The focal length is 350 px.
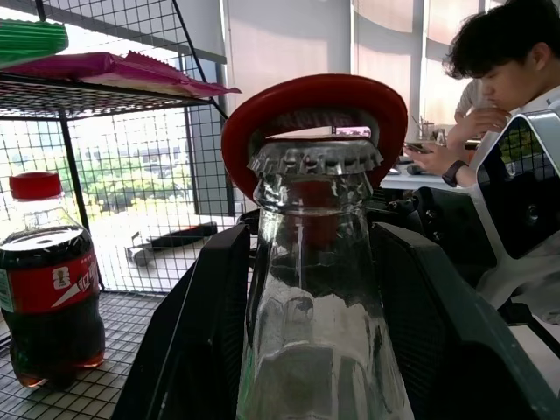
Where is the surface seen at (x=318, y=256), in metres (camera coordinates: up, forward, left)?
(-0.011, 0.087, -0.009)

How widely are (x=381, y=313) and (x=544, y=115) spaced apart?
0.309 feet

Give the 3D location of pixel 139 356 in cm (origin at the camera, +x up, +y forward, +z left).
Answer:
(-2.6, 6.1, 2.5)

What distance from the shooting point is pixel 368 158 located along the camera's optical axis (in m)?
0.086

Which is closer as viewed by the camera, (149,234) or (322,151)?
(322,151)

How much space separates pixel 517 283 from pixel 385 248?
0.090 meters

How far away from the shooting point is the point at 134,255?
0.507 meters

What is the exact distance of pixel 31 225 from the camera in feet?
0.766

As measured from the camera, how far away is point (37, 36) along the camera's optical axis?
13.2cm

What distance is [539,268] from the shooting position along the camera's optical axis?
13.4 cm

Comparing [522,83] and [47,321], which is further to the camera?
[522,83]

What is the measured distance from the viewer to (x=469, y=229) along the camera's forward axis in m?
0.150

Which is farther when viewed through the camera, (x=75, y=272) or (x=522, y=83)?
(x=522, y=83)

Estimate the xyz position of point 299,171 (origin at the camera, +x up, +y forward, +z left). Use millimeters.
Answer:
(9, 83, -4)

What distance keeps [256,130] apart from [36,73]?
0.143 m

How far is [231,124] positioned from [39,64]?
133 mm

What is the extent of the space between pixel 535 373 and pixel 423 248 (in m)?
0.031

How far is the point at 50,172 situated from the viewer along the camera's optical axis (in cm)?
24.0

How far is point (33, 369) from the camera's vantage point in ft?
0.820

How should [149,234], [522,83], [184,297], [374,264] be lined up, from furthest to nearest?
[522,83] > [149,234] > [374,264] > [184,297]

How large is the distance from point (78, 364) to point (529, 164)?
0.306 meters

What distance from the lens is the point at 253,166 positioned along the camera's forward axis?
0.294ft

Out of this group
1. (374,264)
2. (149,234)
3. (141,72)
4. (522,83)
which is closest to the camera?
(374,264)
